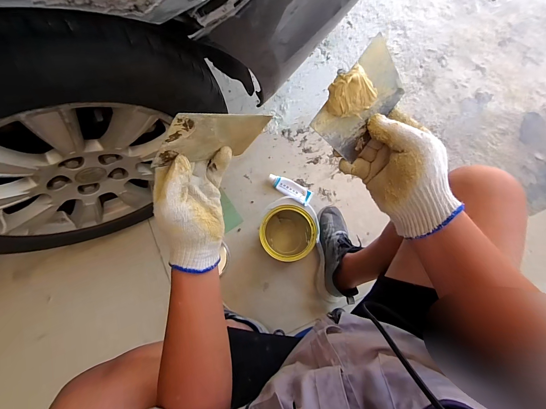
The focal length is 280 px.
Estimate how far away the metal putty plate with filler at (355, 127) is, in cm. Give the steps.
Opposite edges: (384, 38), (315, 131)
True size ≈ 12.8 cm
Size in the image = sqrt((384 - 315)^2 + (131 - 38)^2) = 116 px
Distance = focal length * true size / size in the image = 280 * 12.8 / 116 = 30.9 cm
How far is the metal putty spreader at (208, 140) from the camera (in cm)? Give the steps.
Opposite edges: (152, 166), (272, 115)
True size ≈ 16.7 cm
Size in the image = sqrt((272 - 152)^2 + (166 - 115)^2) = 130 px
Distance = focal length * true size / size in the image = 280 * 16.7 / 130 = 36.0 cm
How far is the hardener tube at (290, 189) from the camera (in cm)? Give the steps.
Opposite edges: (268, 176), (310, 199)
True size ≈ 15.9 cm
Size in the image = sqrt((310 - 268)^2 + (199 - 176)^2) = 48 px
Distance = focal length * true size / size in the image = 280 * 15.9 / 48 = 92.8 cm
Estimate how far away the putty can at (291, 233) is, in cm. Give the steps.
Opposite edges: (258, 233), (317, 233)
True size ≈ 17.5 cm
Size in the image = 317 - 258 = 59 px
Distance = focal length * true size / size in the image = 280 * 17.5 / 59 = 83.1 cm
